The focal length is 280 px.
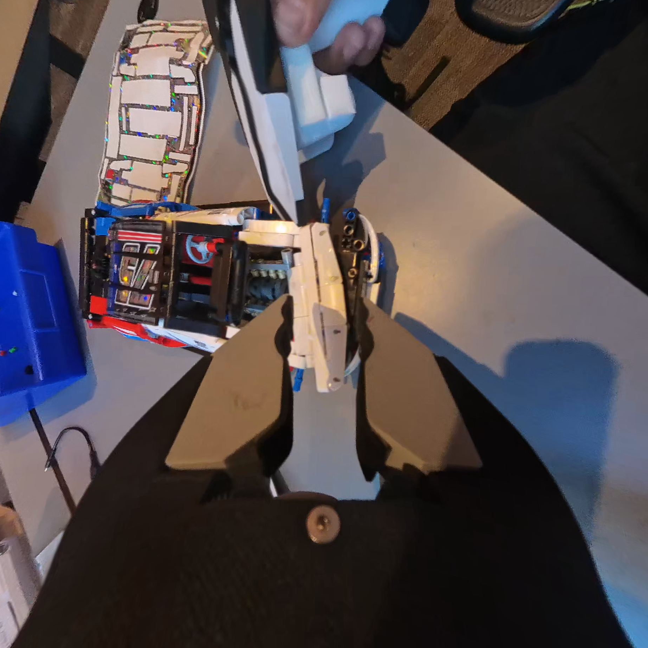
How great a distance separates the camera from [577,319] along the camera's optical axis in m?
0.153

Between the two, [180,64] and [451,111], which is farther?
[451,111]

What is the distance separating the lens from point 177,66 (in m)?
0.265

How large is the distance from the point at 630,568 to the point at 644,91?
0.305 metres

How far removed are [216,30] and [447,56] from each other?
943 millimetres

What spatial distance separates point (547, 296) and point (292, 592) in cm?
18.4

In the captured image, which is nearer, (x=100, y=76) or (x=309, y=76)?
(x=309, y=76)

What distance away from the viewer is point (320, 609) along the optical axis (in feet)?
0.133

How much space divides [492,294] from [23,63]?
0.560m

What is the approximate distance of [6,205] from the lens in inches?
16.95

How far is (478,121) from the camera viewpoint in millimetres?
257

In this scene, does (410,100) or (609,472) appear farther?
(410,100)

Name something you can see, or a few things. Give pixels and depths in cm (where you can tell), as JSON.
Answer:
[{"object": "black cable", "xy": [94, 461]}, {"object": "blue plastic bin", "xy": [28, 317], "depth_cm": 32.3}, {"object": "pale grey table", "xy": [482, 265], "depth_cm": 17.3}, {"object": "holographic sticker sheet", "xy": [152, 115], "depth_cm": 29.7}]

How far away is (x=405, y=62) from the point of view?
843mm

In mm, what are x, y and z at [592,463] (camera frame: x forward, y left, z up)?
(151, -145, -76)

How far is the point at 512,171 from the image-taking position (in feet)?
0.788

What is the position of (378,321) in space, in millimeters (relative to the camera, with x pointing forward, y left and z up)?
(111, -22, 1)

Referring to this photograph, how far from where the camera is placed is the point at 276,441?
7.1 cm
